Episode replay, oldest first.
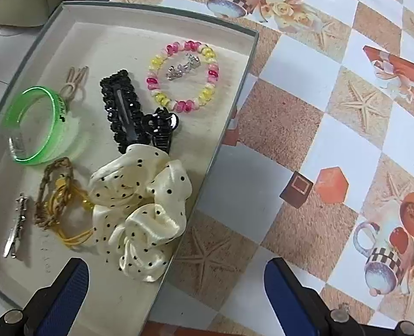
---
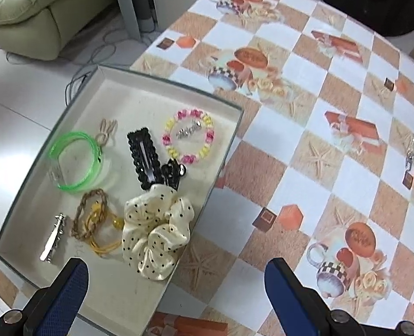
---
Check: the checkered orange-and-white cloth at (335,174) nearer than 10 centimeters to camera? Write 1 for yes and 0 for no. 0
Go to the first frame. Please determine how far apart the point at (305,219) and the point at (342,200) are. 3.9 centimeters
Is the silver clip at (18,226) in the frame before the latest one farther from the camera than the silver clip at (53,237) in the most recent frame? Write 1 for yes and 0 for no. 0
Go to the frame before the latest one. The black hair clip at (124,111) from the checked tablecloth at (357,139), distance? 20.4 centimeters
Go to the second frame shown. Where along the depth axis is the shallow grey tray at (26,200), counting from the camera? 28.1 centimeters
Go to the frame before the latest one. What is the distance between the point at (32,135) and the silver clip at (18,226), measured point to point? 8.9 centimeters
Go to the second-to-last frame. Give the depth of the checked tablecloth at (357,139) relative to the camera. 21.3 centimeters
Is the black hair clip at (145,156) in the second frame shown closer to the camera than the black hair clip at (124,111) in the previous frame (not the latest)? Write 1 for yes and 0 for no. 0
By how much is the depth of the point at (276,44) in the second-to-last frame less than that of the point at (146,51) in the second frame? 14.9 centimeters
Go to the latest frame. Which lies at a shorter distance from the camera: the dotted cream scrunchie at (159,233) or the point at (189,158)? the dotted cream scrunchie at (159,233)
